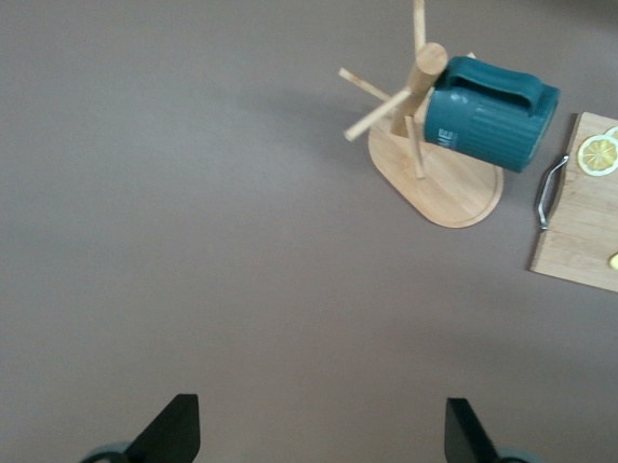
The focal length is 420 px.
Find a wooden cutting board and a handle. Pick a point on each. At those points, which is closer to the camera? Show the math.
Wooden cutting board: at (601, 215), depth ≈ 61.0 cm
Handle: at (522, 85), depth ≈ 32.9 cm
Comparison: 32.9 < 61.0
Closer: handle
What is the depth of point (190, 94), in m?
0.614
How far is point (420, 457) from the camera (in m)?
0.683
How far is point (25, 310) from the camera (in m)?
0.662
